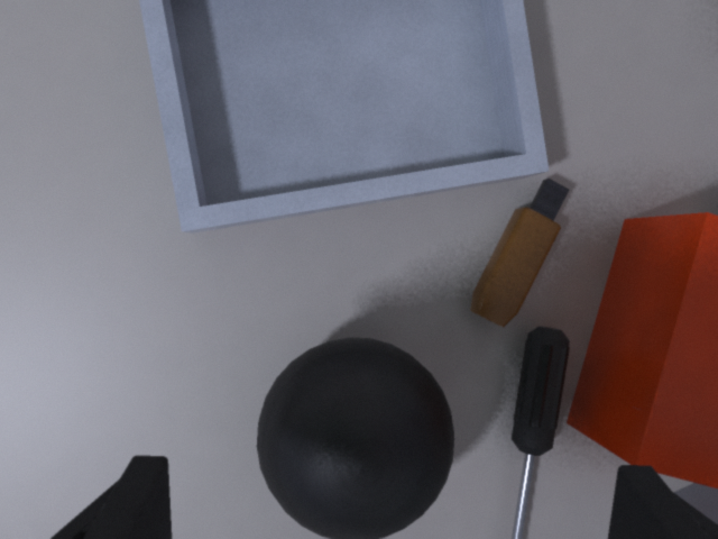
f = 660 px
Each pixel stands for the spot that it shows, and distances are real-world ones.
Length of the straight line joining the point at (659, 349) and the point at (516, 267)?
0.049 meters.

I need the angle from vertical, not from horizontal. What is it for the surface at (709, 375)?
90°.

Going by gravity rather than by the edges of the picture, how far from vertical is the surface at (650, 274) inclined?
0°.

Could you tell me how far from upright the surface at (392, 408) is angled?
54°.

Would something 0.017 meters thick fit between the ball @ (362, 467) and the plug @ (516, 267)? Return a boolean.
True

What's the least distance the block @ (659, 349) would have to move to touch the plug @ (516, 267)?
0.025 meters.

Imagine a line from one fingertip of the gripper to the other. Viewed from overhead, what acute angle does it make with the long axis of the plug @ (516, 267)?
64°.

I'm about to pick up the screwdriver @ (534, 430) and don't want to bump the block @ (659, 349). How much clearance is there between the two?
0.006 meters.

